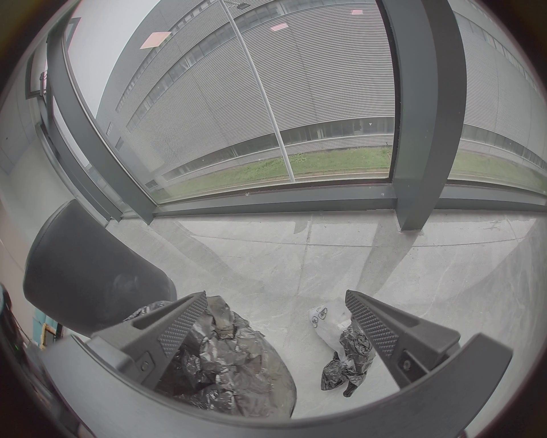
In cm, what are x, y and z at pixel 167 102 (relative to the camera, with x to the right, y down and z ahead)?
(-37.2, -41.3, 36.6)

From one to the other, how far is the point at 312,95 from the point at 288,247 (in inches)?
16.25

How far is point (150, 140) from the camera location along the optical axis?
0.512 metres

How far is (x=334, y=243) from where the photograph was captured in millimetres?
380

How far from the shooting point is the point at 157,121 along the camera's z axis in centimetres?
43.2

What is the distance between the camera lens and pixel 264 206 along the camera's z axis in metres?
0.534

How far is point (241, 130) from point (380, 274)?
1.805 ft

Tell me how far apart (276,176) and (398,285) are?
0.484m

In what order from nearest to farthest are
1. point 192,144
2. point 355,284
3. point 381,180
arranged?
point 355,284 → point 381,180 → point 192,144

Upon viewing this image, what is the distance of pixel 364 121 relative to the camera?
0.984 ft

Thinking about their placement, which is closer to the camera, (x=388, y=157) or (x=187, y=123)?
(x=388, y=157)

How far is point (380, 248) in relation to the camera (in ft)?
1.053

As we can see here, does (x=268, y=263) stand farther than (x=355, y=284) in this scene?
Yes

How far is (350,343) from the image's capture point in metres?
0.165

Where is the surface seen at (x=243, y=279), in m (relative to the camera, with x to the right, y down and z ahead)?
(-0.083, 0.170, 0.400)

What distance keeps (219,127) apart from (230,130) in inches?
1.55

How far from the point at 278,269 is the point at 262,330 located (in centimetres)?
15.8

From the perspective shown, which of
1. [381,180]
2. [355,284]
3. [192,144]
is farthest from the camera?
[192,144]

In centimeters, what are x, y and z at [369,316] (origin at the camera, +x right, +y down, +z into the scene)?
(5.2, 5.2, 6.3)

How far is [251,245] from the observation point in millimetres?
476

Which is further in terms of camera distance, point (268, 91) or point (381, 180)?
point (381, 180)

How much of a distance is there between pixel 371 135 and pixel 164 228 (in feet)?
3.546

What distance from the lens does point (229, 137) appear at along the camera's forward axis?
1.465 ft
